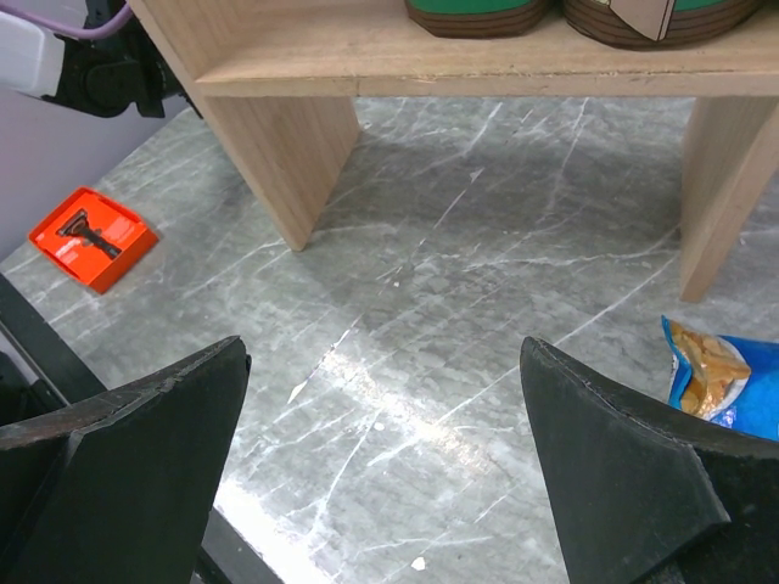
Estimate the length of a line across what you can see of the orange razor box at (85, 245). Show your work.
True size ≈ 10.6 cm
Opposite edges: (62, 269), (124, 207)
Size in pixels = √((124 − 62)² + (269 − 207)²) = 88 px
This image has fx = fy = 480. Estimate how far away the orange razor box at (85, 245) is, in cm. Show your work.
Depth = focal length × true size ÷ size in pixels = 480 × 10.6 ÷ 88 = 57.8 cm
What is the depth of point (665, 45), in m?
0.25
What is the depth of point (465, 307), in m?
0.45
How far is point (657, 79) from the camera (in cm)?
25.1
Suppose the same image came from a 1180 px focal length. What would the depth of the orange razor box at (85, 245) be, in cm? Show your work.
Depth = focal length × true size ÷ size in pixels = 1180 × 10.6 ÷ 88 = 142.1 cm
